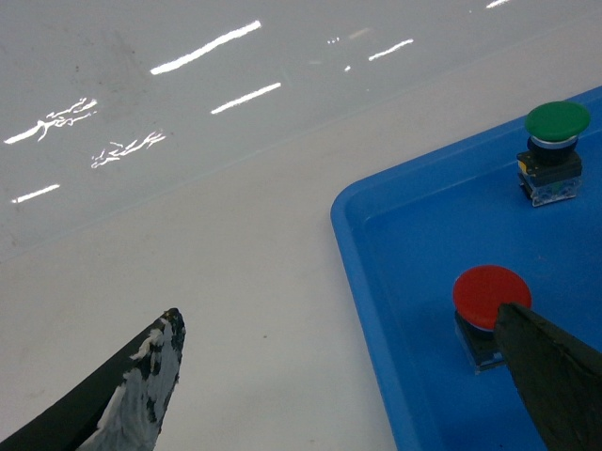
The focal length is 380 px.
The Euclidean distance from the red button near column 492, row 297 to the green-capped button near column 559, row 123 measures 142 mm.
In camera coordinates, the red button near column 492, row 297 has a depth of 195 mm.
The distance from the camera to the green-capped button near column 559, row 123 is 251 mm.
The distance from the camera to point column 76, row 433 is 60 mm.
